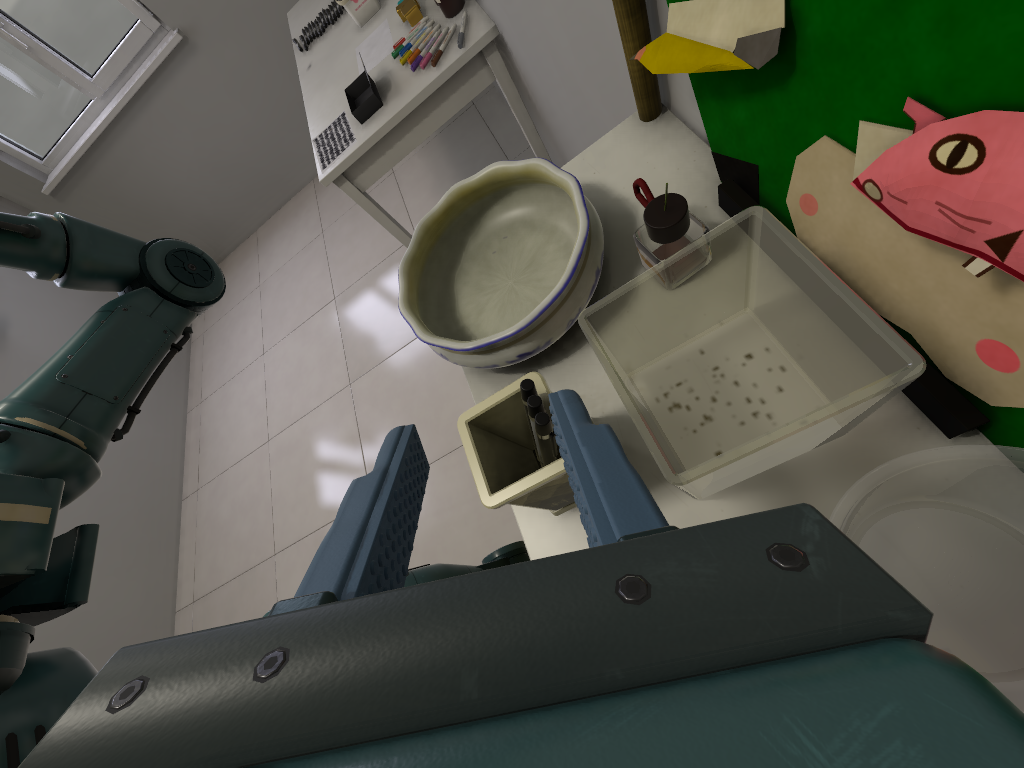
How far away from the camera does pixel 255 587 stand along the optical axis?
187.7 cm

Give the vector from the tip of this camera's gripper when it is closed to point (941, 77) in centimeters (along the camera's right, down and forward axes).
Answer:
(17.7, -13.8, 0.9)

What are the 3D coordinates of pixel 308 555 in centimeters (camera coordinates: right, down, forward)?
(-89.2, 75.2, 179.0)

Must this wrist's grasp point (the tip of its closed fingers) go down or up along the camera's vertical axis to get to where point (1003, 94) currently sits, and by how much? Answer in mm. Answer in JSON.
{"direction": "up", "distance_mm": 120}

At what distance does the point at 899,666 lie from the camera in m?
0.04

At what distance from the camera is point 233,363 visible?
102.33 inches

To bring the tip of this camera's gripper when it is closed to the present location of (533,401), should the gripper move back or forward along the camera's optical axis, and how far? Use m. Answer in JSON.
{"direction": "forward", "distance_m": 0.066}

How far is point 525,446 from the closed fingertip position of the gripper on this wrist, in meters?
0.19

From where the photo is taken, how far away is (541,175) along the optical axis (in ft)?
1.24

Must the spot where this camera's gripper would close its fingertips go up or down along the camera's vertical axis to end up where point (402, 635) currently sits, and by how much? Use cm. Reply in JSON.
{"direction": "down", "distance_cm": 1.7}

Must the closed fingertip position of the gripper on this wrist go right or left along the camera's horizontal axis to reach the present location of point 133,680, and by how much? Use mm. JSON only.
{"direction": "left", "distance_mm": 45}

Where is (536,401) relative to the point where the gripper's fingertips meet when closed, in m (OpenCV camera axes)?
(0.022, -0.008, 0.066)

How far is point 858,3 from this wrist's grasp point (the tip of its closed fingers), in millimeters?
240

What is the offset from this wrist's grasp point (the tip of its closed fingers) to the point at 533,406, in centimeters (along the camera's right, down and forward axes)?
(2.0, -0.6, 6.5)

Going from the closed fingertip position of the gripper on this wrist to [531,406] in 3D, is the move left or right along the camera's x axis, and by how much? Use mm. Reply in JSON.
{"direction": "right", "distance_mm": 19}

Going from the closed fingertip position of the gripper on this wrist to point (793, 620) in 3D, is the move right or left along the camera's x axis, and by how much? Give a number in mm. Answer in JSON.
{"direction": "right", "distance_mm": 41}

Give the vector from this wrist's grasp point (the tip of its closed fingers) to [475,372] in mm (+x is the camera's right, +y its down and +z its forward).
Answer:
(-28, -29, 265)
